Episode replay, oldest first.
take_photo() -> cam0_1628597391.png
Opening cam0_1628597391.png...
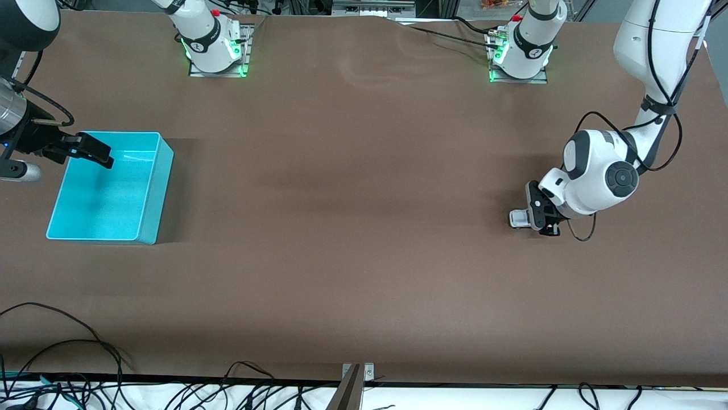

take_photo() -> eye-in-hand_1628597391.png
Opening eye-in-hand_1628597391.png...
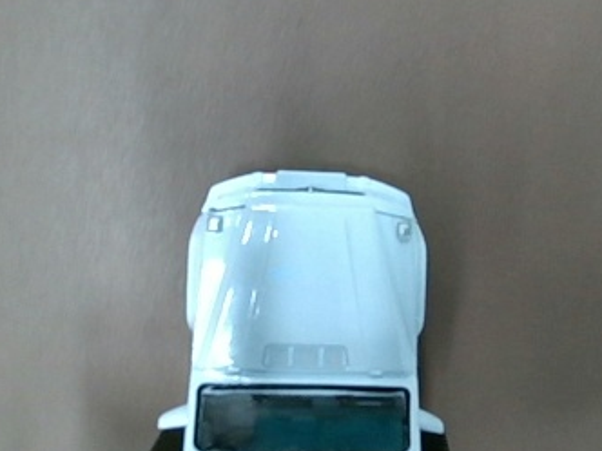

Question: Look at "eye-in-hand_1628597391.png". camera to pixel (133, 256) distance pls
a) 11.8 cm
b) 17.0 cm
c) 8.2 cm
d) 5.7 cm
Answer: b)

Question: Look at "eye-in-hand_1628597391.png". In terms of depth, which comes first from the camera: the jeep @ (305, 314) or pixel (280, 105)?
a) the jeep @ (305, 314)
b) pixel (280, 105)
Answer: a)

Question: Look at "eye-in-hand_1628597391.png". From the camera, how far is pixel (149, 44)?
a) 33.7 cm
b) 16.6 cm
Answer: b)

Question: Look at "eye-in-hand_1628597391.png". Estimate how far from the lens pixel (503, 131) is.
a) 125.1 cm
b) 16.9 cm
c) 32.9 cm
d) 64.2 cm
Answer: b)

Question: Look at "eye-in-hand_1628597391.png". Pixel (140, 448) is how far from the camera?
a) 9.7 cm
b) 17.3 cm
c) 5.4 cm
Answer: b)

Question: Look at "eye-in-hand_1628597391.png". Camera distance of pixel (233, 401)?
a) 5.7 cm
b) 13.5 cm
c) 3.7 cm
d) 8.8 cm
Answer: b)

